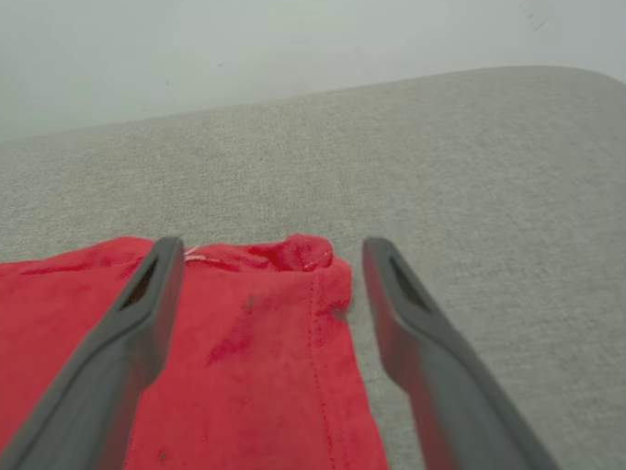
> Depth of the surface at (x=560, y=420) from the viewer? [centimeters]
approx. 16.3 cm
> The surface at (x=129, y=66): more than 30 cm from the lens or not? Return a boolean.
true
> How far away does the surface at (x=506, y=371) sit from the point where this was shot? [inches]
approx. 7.0 in
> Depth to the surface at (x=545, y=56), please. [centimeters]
approx. 57.6 cm
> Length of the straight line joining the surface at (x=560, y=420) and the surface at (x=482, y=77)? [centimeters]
approx. 30.3 cm
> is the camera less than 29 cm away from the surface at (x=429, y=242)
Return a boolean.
true
